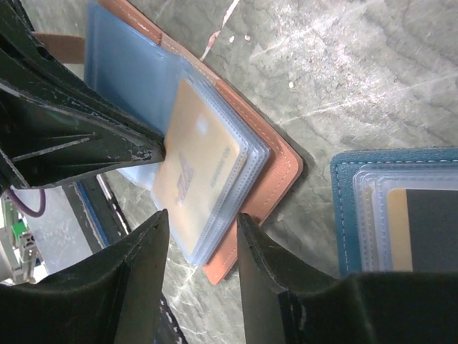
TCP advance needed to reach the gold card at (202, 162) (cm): 3
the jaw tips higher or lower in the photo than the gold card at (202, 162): lower
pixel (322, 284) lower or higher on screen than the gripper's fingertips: lower
